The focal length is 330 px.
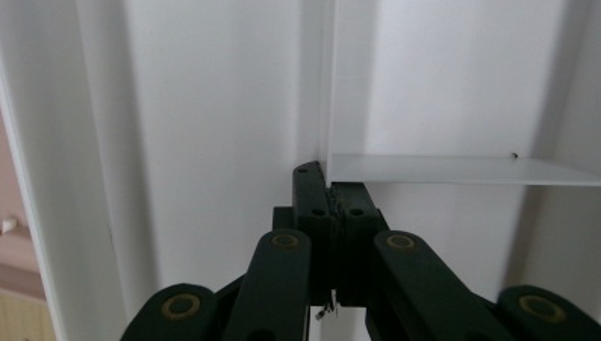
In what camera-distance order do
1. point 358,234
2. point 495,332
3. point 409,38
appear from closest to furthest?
point 495,332, point 358,234, point 409,38

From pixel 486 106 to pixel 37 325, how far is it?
41.7 centimetres

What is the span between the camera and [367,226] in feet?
0.278

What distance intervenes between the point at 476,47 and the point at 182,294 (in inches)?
6.85

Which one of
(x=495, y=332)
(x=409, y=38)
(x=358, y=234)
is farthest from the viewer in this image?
(x=409, y=38)

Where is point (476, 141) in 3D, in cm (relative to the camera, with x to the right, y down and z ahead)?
(9.2, -1.5, 17.3)

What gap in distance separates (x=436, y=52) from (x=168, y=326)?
16.7 cm

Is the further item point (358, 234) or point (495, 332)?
point (358, 234)

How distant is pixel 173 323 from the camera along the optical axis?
5.4 centimetres

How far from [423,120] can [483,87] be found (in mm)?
34

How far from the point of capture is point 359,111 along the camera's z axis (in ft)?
0.558

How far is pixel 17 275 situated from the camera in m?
0.292

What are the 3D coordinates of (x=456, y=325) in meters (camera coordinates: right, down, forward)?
(0.024, 0.024, 0.051)

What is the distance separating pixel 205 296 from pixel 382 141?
0.134 meters

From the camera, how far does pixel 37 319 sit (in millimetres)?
306

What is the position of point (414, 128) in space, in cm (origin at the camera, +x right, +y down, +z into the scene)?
(5.9, -2.2, 17.2)

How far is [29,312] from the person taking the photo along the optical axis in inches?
11.99

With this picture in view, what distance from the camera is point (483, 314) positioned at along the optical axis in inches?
2.07

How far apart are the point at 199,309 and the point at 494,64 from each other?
177 mm

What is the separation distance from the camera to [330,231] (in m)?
0.086

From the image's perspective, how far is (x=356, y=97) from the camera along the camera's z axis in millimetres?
169

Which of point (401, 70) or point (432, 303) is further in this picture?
point (401, 70)

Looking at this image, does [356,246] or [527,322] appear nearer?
[527,322]
